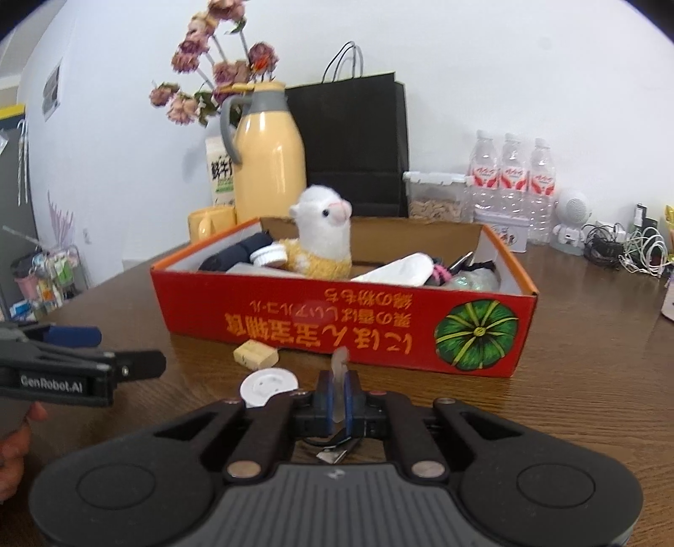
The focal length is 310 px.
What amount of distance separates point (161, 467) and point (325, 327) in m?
0.182

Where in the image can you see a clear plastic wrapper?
[340,363]

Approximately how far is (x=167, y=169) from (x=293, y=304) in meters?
0.960

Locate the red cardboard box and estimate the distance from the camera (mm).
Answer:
[337, 319], 223 mm

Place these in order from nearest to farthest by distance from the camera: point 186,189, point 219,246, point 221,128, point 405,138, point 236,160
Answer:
point 219,246 < point 221,128 < point 236,160 < point 405,138 < point 186,189

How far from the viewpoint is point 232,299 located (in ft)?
0.790

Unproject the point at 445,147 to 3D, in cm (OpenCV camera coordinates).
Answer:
(22.8, -33.6, 58.4)

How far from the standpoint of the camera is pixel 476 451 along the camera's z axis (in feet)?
0.195

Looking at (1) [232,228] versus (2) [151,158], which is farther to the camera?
(2) [151,158]

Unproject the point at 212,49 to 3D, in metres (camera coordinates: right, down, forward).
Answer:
(-0.368, -0.739, 0.630)

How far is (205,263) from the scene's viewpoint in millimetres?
278

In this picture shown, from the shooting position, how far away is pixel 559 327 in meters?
0.269

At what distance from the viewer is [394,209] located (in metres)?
0.573

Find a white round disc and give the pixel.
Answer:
(268, 386)

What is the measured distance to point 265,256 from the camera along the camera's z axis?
0.318 m

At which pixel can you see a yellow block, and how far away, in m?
[255, 352], 0.238 m

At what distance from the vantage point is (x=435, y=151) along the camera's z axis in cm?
59.6

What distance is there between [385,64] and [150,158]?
33.46 inches

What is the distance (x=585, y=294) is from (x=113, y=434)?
0.544m

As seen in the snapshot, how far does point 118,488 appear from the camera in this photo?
0.041 metres

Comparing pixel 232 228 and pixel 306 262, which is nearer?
pixel 306 262
